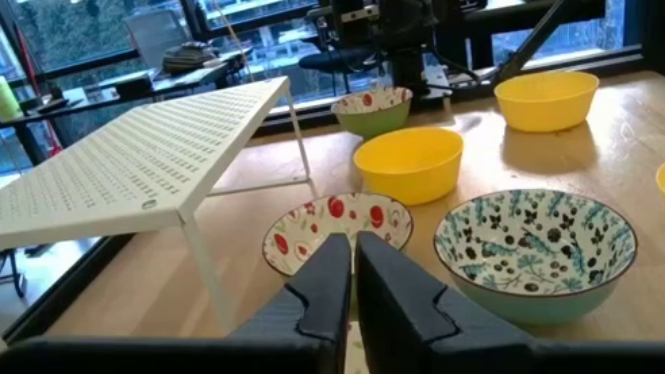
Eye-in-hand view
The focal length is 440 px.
distance from camera to the spot at pixel 126,297? Answer in mm. A rough figure will do.
Answer: around 422 mm
Depth check: is the spot at pixel 164,69 in front of the spot at pixel 514,12 from the camera's point of view? (yes/no)
Answer: no
Report the depth difference of the spot at pixel 569,180 with respect to the spot at pixel 199,254. Answer in mm. A rough figure will do.
Answer: around 169 mm
